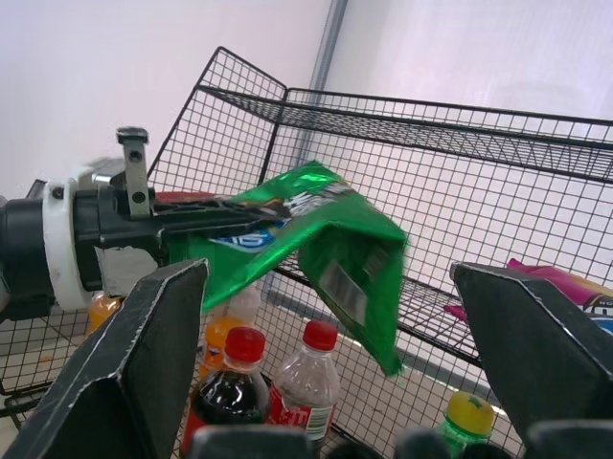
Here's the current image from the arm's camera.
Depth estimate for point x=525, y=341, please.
about 2.9 in

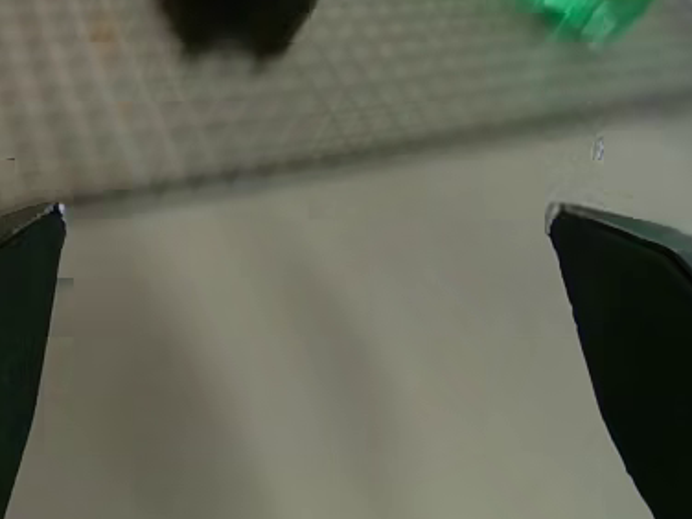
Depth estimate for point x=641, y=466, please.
about 3.5 in

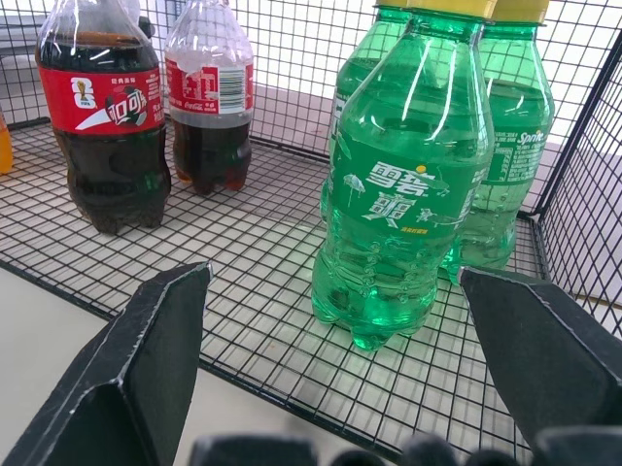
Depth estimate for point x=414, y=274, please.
about 7.0 in

